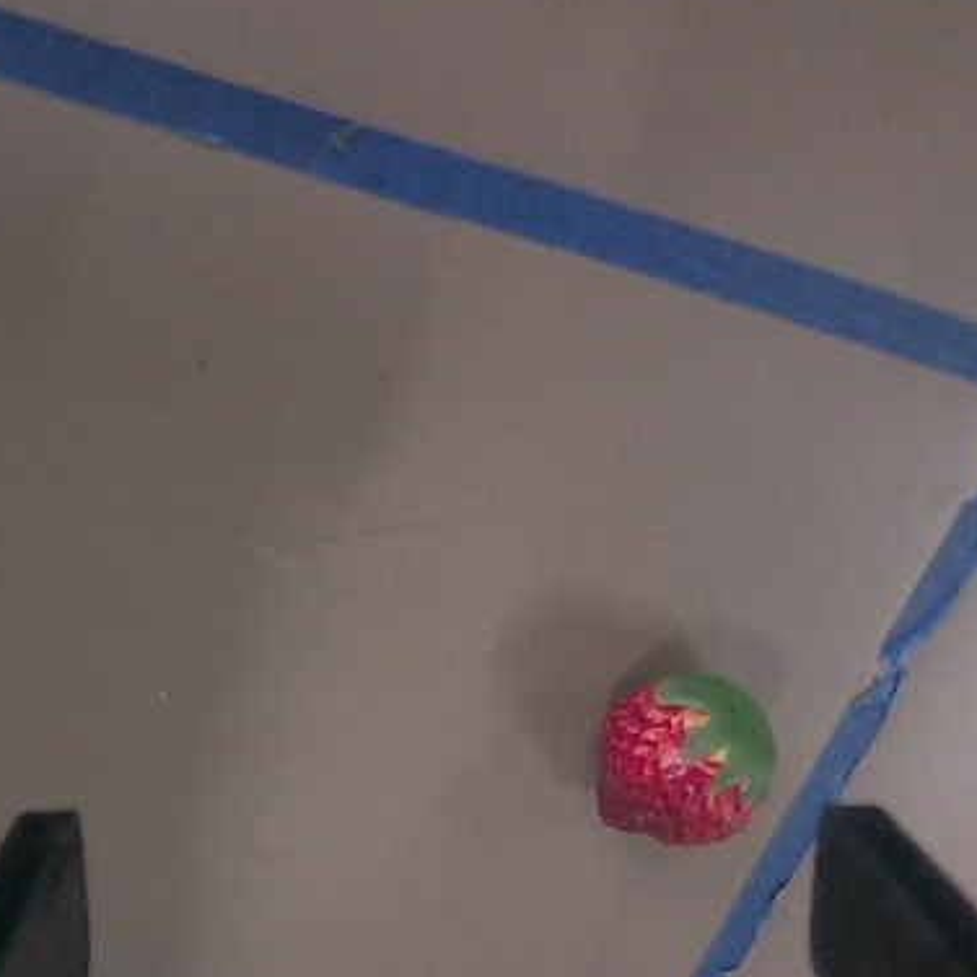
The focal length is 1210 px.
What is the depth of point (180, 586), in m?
0.221
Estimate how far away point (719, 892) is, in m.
0.266
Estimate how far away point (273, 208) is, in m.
0.193
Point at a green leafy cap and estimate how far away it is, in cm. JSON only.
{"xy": [737, 729], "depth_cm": 22.1}
